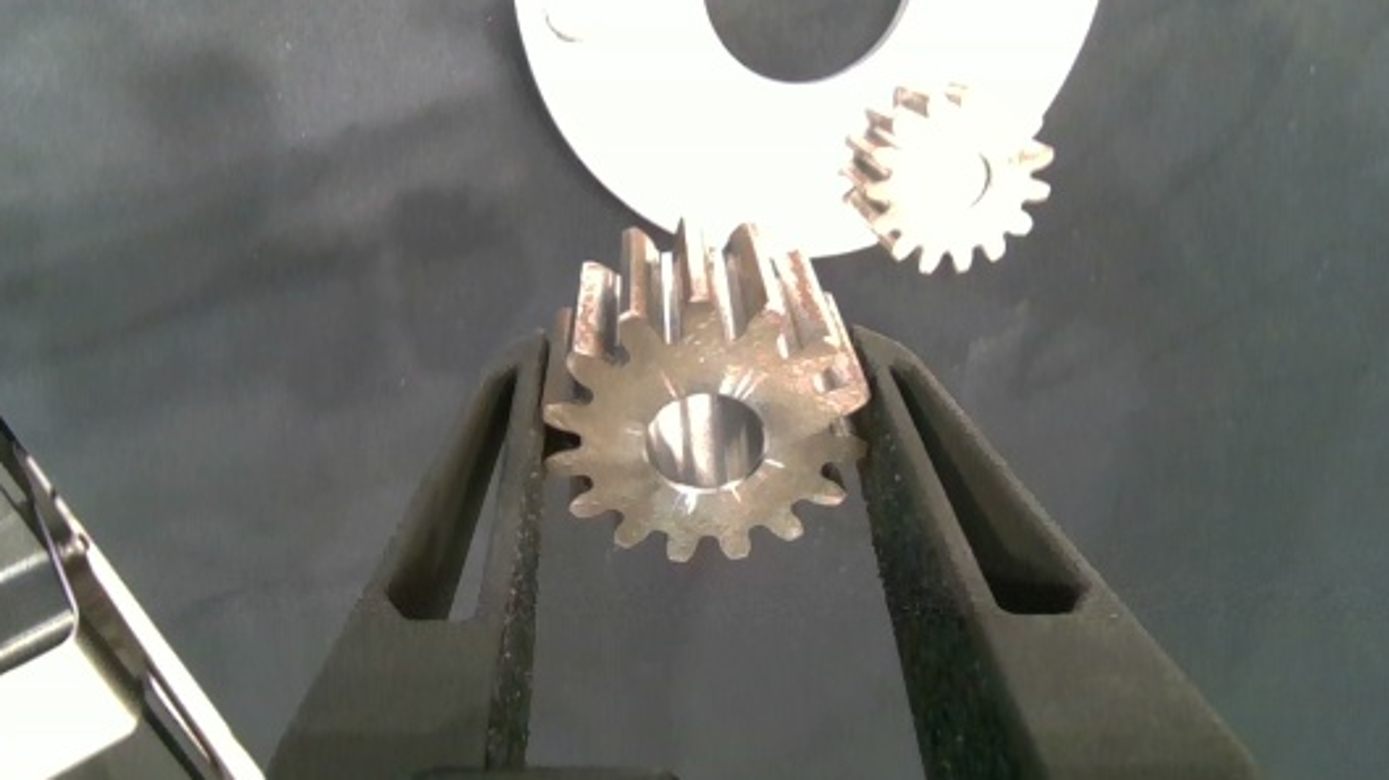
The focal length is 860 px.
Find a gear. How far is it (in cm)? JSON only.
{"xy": [705, 387], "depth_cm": 10.4}
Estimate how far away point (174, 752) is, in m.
0.39
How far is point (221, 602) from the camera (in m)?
0.29
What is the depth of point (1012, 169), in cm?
19.0
